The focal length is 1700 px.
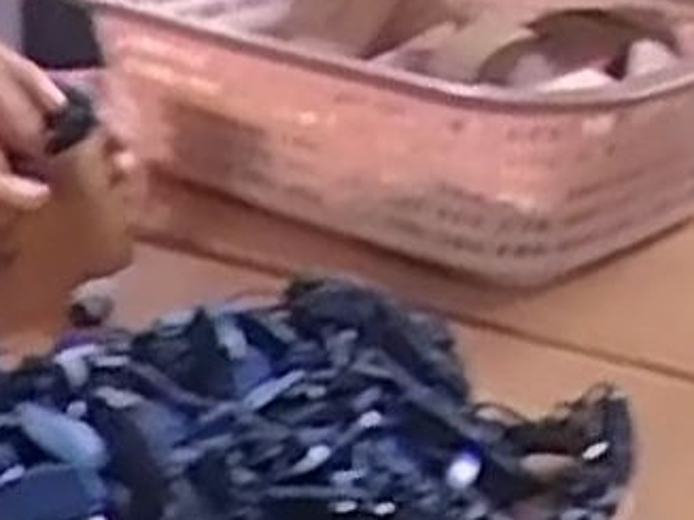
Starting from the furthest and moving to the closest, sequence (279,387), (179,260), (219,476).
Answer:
(179,260)
(279,387)
(219,476)

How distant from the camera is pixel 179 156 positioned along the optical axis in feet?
3.021

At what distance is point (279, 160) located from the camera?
885 millimetres

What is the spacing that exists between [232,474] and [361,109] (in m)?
0.332

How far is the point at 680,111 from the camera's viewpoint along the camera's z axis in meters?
0.785

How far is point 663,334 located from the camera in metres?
0.737

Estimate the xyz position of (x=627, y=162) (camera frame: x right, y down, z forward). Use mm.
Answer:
(130, -45, 790)

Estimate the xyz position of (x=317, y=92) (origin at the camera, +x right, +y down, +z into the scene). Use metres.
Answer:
(-0.015, -0.082, 0.836)

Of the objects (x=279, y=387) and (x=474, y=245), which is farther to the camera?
(x=474, y=245)

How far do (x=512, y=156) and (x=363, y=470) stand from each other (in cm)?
26.3

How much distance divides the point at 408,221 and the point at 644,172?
4.49 inches

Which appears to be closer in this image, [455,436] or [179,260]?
[455,436]

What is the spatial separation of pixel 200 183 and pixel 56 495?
0.447m

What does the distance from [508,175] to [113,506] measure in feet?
1.166

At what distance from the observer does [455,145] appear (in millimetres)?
792

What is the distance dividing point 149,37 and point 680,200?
0.964 feet

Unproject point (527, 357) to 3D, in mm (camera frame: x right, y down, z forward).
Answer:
(82, 44, 768)

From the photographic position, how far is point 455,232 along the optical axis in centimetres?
80.4

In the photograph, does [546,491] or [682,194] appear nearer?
[546,491]

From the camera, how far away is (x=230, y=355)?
0.610 meters

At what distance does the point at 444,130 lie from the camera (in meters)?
0.790

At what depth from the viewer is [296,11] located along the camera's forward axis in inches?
42.27

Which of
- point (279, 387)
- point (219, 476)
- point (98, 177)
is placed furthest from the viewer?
point (98, 177)
